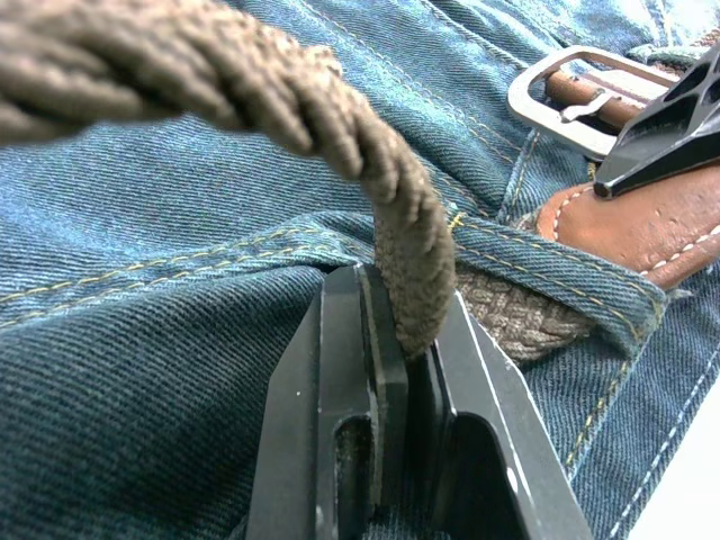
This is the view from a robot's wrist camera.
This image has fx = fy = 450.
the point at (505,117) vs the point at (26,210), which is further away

point at (505,117)

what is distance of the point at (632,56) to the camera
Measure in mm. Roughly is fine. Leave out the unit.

185

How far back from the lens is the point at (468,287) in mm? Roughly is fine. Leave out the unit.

98

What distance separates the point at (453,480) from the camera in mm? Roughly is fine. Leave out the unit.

59

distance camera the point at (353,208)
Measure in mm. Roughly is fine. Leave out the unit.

117

